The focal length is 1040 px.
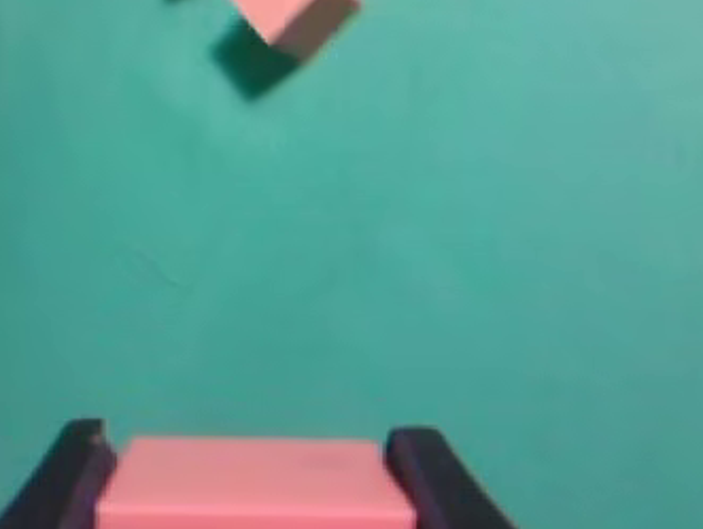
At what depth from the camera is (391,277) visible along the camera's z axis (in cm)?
35.7

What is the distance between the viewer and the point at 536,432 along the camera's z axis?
332 millimetres

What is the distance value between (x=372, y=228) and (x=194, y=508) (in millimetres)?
264

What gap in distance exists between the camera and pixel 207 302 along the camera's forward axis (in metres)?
0.385

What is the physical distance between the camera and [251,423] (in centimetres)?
37.2

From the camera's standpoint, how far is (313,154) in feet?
1.226

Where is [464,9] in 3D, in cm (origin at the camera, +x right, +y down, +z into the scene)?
(3.8, -8.7, 35.6)

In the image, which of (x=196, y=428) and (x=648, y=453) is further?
(x=196, y=428)

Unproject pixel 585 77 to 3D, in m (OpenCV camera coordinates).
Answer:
(0.074, -0.060, 0.338)

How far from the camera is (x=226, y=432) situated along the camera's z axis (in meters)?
0.376

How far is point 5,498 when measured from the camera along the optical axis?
0.416 metres

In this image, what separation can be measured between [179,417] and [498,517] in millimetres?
297

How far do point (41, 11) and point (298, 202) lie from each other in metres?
0.156

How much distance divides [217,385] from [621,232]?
150mm

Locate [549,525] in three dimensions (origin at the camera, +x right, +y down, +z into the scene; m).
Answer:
(0.059, 0.078, 0.328)

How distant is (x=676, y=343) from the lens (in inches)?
12.53

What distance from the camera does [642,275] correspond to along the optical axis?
1.064ft

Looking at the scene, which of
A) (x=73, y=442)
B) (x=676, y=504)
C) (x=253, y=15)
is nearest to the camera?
(x=73, y=442)

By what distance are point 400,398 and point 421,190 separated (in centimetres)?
7.0

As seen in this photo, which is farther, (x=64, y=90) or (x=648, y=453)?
(x=64, y=90)

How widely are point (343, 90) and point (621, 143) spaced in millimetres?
98

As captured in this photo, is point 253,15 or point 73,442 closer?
point 73,442

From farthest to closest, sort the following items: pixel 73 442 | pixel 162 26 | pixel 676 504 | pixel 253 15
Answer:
pixel 162 26, pixel 253 15, pixel 676 504, pixel 73 442
